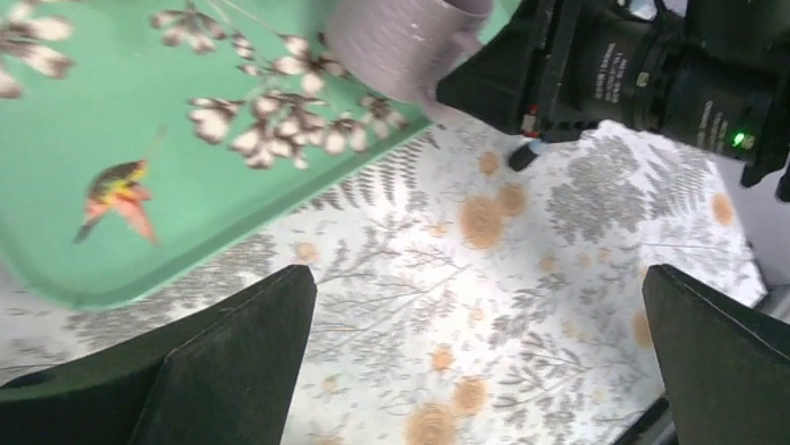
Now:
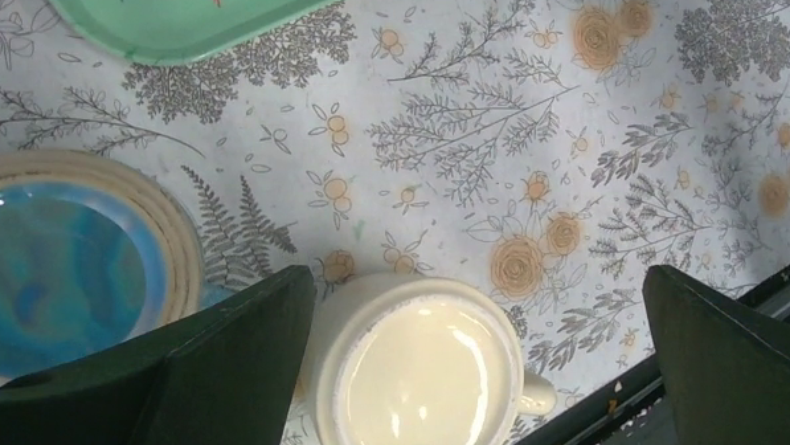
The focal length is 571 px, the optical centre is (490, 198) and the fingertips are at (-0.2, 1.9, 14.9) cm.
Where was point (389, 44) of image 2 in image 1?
[305, 255]
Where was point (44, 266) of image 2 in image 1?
out of view
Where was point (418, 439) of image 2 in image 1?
out of view
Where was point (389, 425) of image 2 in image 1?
out of view
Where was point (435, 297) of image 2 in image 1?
out of view
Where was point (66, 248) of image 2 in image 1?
out of view
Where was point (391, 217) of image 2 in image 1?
[315, 408]
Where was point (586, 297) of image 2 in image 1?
out of view
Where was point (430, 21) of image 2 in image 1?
[340, 230]
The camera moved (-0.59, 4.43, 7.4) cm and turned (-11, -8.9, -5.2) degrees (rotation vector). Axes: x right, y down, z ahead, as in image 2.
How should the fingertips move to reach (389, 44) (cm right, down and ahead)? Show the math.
In image 1: (305, 255)
Lens distortion: small
Corrected for the turn = (305, 255) rotated by (11, 8.9, 5.2) degrees = (400, 132)
Shift in y = 132 - 44 = 88 px
Pixels from centre = 132 - 198 = -66 px
Depth = (focal length × move down - pixels from centre × move ahead) / shift = (571 × 4.43 - (-66) × 7.4) / 88 = (2529.53 - (-488.4)) / 88 = 3017.93 / 88 = 34.3 cm
Right of the camera = (x - centre x) × depth / focal length = (389 - 490) × 34.3 / 571 = -6.1 cm
Down from the camera = (y - centre y) × depth / focal length = (44 - 198) × 34.3 / 571 = -9.3 cm
Offset = (right, down, depth) - fingertips = (-6.1, -9.3, 34.3) - (-0.2, 1.9, 14.9) = (-5.9, -11.2, 19.4) cm
Between the fingers? no
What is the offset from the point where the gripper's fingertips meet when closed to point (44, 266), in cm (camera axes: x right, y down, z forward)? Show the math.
In image 1: out of view, so can't triangulate
Depth ≈ 16.9 cm
Right of the camera ≈ -13.4 cm
Down from the camera ≈ 2.1 cm
Offset = (right, down, depth) - fingertips = (-13.4, 2.1, 16.9) - (-0.2, 1.9, 14.9) = (-13.2, 0.2, 2.0) cm
Between the fingers? no
